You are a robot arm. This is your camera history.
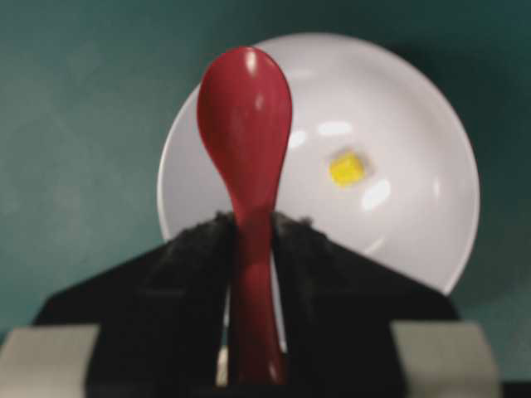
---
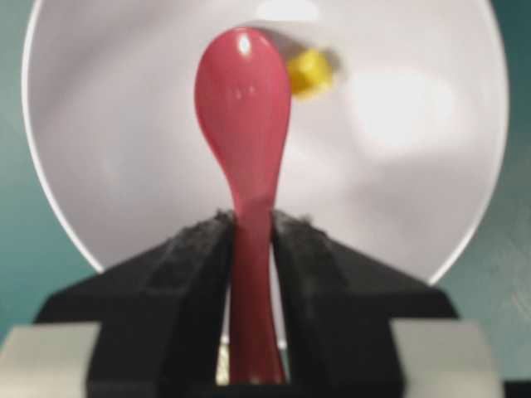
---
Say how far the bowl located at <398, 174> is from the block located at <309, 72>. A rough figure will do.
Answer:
Approximately 5 centimeters.
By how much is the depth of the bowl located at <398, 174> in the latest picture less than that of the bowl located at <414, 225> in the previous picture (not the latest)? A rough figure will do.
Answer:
8 centimeters.
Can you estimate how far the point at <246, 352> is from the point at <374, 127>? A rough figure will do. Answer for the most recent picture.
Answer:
Approximately 11 centimeters.
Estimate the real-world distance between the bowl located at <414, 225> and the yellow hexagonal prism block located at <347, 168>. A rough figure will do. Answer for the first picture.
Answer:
Approximately 5 centimeters.
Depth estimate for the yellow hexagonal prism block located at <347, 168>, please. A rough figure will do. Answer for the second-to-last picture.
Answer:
Approximately 29 centimeters.
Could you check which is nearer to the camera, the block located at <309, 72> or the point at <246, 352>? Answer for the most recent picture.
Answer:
The point at <246, 352>.
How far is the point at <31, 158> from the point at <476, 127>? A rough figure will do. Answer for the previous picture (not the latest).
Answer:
Approximately 28 centimeters.
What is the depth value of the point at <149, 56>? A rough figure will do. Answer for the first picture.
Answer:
Approximately 33 centimeters.
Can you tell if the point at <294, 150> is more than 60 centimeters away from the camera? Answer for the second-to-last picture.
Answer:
No.
